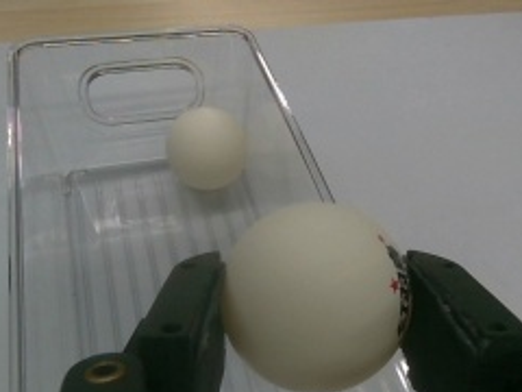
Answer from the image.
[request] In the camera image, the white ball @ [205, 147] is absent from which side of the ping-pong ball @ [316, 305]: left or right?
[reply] right
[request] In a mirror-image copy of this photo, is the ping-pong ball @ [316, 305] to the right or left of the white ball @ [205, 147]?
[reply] left
